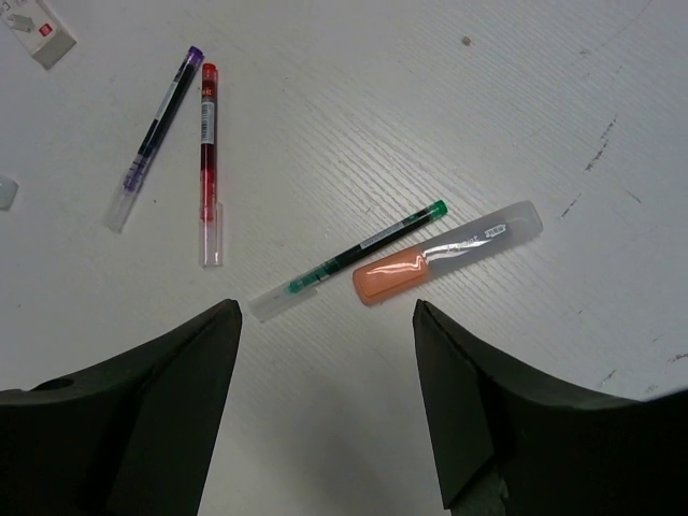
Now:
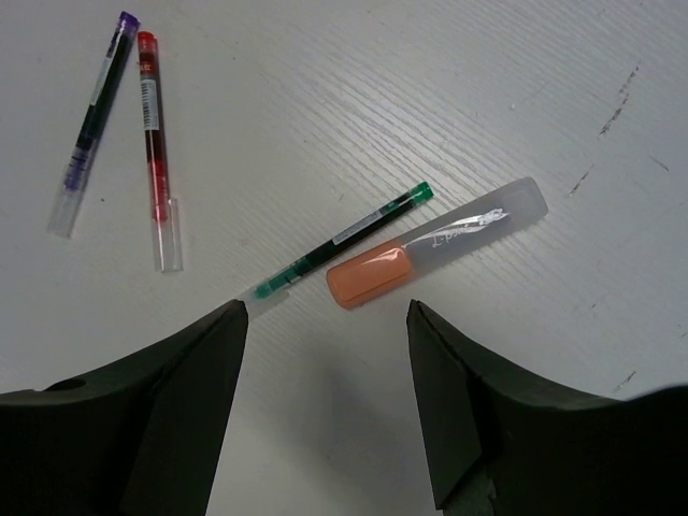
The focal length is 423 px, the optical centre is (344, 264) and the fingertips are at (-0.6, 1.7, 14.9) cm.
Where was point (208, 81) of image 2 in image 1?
[259, 106]
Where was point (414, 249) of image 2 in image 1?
[429, 256]
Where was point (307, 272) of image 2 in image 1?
[336, 272]
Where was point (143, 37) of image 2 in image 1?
[207, 67]
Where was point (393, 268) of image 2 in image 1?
[410, 271]
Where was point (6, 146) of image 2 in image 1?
[74, 150]
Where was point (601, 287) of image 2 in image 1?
[586, 296]
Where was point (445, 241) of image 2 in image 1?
[456, 250]
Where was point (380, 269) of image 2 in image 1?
[398, 271]
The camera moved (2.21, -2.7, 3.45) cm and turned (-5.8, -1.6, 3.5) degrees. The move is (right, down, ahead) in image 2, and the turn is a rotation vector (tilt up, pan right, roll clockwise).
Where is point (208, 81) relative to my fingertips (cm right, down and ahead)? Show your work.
Match in image 1: (259, 106)
Lens distortion: small
With the camera's turn undone = (259, 106) rotated by (5.8, 1.6, -3.5) degrees = (257, 62)
Disparity in x = 257 − 208 = 49 px
Pixels from centre = 257 − 344 = -87 px
Depth = (focal length × move right − pixels from centre × move ahead) ÷ disparity = (423 × 2.21 − (-87) × 3.45) ÷ 49 = (934.83 − (-300.15)) ÷ 49 = 1234.98 ÷ 49 = 25.2 cm
Right of the camera ≈ -8.3 cm
Down from the camera ≈ -11.1 cm
From the fingertips = (right, down, depth) − fingertips = (-8.3, -11.1, 25.2) − (-0.6, 1.7, 14.9) = (-7.7, -12.8, 10.3) cm
Between the fingers? no
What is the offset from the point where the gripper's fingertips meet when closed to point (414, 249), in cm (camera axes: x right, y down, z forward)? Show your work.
Match in image 1: (429, 256)
Lens distortion: small
With the camera's turn undone = (429, 256) rotated by (5.8, 1.6, -3.5) degrees = (440, 207)
Disparity in y = 207 − 249 = -42 px
Pixels from centre = 207 − 264 = -57 px
Depth = (focal length × move down − pixels from centre × move ahead) ÷ disparity = (423 × (-2.7) − (-57) × 3.45) ÷ (-42) = (-1142.1 − (-196.65)) ÷ (-42) = -945.45 ÷ (-42) = 22.5 cm
Right of the camera = (x − centre x) × depth ÷ focal length = (414 − 344) × 22.5 ÷ 423 = 3.7 cm
Down from the camera = (y − centre y) × depth ÷ focal length = (249 − 264) × 22.5 ÷ 423 = -0.8 cm
From the fingertips = (right, down, depth) − fingertips = (3.7, -0.8, 22.5) − (-0.6, 1.7, 14.9) = (4.3, -2.5, 7.6) cm
Between the fingers? no
